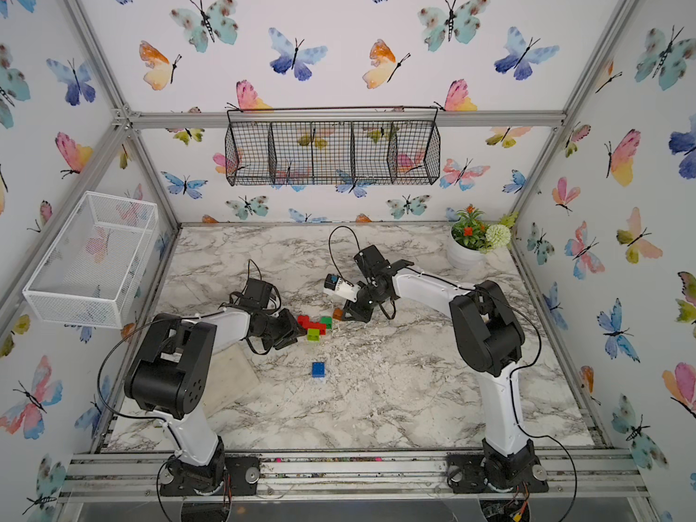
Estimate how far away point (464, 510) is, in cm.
71.7
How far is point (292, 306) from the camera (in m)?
1.029
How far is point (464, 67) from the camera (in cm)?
87.6
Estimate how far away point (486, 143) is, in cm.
103.5
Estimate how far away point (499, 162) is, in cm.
107.0
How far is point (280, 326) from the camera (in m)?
0.862
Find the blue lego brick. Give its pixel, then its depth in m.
(319, 368), 0.891 m
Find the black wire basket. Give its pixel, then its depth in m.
(286, 144), 0.992 m
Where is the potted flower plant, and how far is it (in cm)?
(470, 240), 100.7 cm
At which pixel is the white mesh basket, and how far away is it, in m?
(98, 260), 0.885 m
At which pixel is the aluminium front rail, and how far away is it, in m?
(85, 477), 0.764 m
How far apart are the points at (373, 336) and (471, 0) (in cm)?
82.5
